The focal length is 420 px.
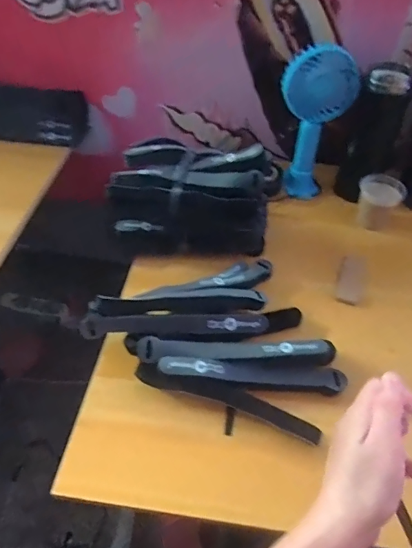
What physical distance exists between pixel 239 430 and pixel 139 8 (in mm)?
707

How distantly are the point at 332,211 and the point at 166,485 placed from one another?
49.1 centimetres

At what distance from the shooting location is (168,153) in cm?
60.3

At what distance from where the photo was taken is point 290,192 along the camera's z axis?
28.64 inches

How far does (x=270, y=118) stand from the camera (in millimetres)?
796

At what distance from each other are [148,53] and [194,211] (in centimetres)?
40.1

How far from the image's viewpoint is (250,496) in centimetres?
39.4

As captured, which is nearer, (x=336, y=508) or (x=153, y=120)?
(x=336, y=508)

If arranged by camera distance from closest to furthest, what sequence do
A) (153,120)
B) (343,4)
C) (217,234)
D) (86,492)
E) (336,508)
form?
(336,508), (86,492), (217,234), (343,4), (153,120)

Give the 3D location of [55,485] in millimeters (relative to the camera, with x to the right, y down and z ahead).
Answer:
(-142, 199, 392)

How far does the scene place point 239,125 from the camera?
2.668 feet

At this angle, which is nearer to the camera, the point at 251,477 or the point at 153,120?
the point at 251,477

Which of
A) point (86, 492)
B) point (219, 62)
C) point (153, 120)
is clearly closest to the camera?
point (86, 492)

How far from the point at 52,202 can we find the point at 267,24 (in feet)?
2.59

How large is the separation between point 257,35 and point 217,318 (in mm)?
532

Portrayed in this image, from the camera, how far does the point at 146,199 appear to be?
0.58m

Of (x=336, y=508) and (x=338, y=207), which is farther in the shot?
(x=338, y=207)

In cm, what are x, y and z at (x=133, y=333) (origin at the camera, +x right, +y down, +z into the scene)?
(-8.0, 6.6, 46.3)

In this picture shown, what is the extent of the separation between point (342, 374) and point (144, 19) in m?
0.68

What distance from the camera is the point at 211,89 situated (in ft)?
2.60

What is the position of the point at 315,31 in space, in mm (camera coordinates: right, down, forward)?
(190, -421, 725)

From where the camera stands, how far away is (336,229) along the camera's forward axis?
655 mm

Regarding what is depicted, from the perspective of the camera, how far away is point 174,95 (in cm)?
81.5
